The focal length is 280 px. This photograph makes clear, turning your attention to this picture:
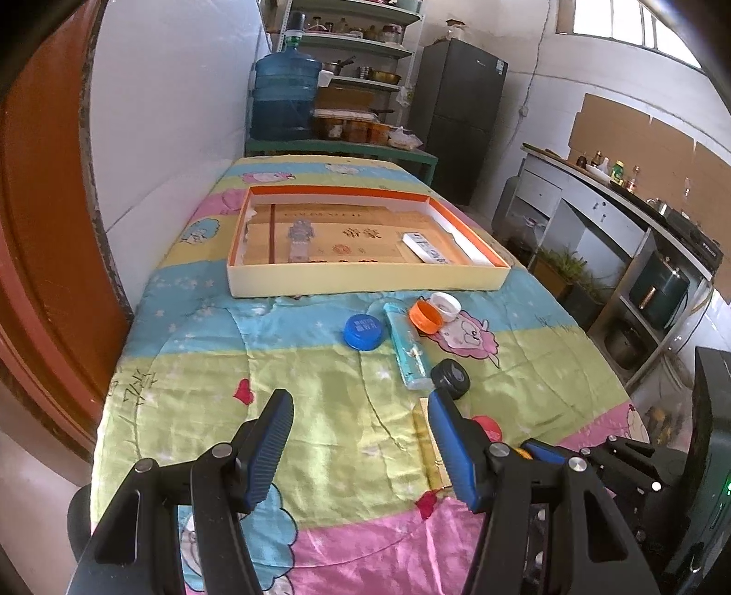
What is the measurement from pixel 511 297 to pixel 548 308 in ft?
0.204

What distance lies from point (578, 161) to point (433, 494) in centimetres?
204.0

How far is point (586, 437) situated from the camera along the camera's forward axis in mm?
166

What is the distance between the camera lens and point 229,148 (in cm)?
61.5

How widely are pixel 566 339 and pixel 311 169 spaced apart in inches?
24.24

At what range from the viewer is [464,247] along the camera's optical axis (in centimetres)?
38.1

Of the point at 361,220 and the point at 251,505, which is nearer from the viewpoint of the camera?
the point at 251,505

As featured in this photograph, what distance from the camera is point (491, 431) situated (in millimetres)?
156

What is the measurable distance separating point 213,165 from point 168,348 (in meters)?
0.471

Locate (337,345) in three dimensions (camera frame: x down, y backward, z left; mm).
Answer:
(36, -209, 21)

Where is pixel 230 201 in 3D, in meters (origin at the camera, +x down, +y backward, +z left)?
(-0.162, -0.408, 0.219)

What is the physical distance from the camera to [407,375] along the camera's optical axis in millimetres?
189

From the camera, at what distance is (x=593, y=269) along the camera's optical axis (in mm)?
1182

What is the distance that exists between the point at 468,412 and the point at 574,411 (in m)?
0.118

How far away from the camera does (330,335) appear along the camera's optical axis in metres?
0.216

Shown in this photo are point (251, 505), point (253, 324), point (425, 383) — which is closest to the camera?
point (251, 505)

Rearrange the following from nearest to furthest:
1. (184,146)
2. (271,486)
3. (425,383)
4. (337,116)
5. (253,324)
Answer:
(271,486)
(425,383)
(253,324)
(184,146)
(337,116)

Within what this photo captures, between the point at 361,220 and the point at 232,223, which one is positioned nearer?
the point at 232,223

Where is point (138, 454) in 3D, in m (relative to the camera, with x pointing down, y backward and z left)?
(0.090, -0.107, 0.135)

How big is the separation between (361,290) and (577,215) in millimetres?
1525

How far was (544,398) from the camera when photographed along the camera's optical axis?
19.6cm

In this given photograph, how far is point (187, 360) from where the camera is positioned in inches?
6.69
